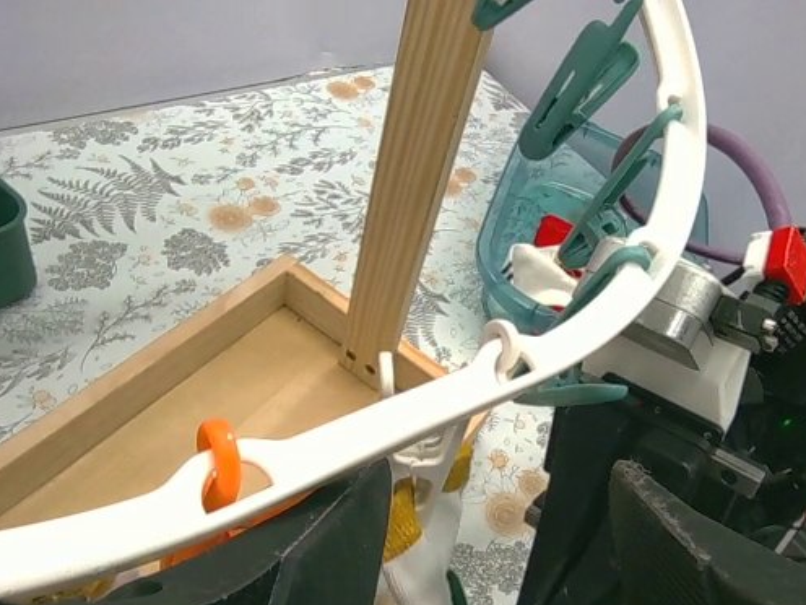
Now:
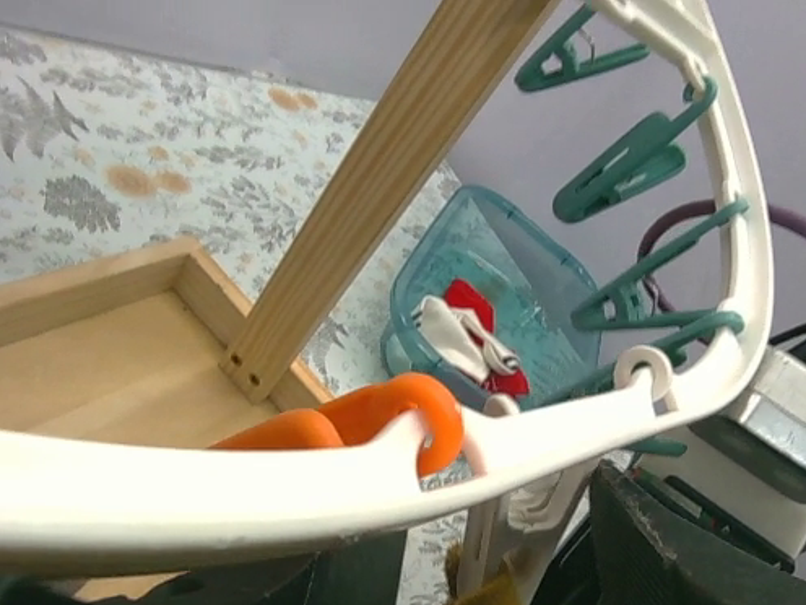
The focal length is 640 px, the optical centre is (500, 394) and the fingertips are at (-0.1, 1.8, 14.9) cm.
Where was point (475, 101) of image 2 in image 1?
[477, 48]
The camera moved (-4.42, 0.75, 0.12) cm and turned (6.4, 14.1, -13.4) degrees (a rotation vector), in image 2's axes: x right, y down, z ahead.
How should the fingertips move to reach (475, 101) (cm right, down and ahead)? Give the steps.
Same point in image 1: (477, 48)
Lens distortion: small
Corrected for the turn = (477, 48) rotated by (-6.4, -14.1, 13.4) degrees = (394, 114)
Disparity in x = 394 − 475 = -81 px
Pixels from centre = 394 − 500 = -106 px
Depth = (focal length × move right − pixels from centre × move ahead) ÷ disparity = (640 × (-4.42) − (-106) × 0.12) ÷ (-81) = (-2828.8 − (-12.72)) ÷ (-81) = -2816.08 ÷ (-81) = 34.8 cm
Right of the camera ≈ -1.4 cm
Down from the camera ≈ -16.1 cm
From the fingertips = (right, down, depth) − fingertips = (-1.4, -16.1, 34.8) − (-0.1, 1.8, 14.9) = (-1.3, -17.9, 19.9) cm
Would closing now pinch that exact spot? no
